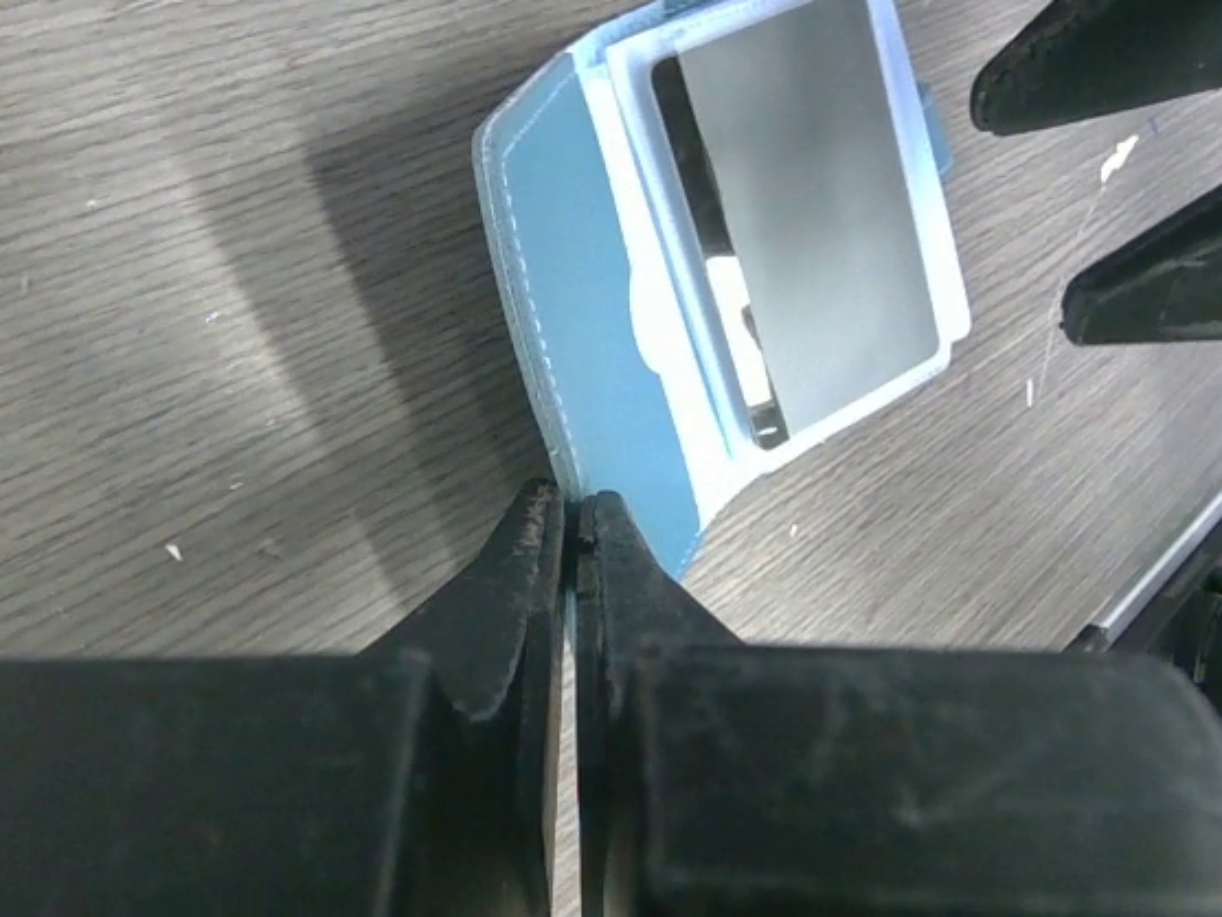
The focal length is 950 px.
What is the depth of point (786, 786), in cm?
3.1
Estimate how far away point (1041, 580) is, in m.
0.308
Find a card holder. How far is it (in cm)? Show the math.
Pixel: (707, 159)
Edges: (647, 6), (798, 453)
Size in pixels = √((798 - 647)² + (453 - 6)²) = 472 px
Actual size ≈ 9.7 cm
Depth = focal length × actual size / size in pixels = 950 × 9.7 / 472 = 19.5 cm
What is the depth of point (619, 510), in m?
0.131
